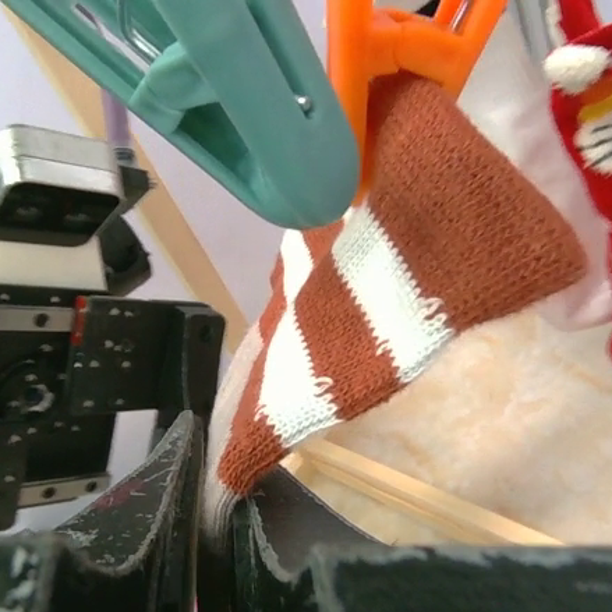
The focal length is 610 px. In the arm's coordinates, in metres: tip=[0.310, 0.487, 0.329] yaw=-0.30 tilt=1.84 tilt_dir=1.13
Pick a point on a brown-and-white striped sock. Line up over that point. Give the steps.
Brown-and-white striped sock: pixel (420, 265)
Going straight down, the gripper lands: below the picture
Offset right in the picture ≈ 0.053 m
Offset up in the picture ≈ -0.039 m, after correcting for the viewing angle (in raw pixels, the point is above the landing spot)
Picture right, in the arm's axes = (cos(yaw), sin(yaw)) = (cos(-0.30), sin(-0.30)) = (0.955, -0.296)
Picture up, in the arm's axes = (-sin(yaw), cos(yaw)) = (0.296, 0.955)
Move = offset right · picture right + offset up · picture up = 0.053 · (0.955, -0.296) + (-0.039) · (0.296, 0.955) = (0.039, -0.053) m
Goal = tip + move = (0.310, 0.487) + (0.039, -0.053) = (0.349, 0.434) m
Length of the move = √(0.039² + (-0.053)²) = 0.066 m
Already lined up (within 0.02 m)? 0.066 ≥ 0.02, so no
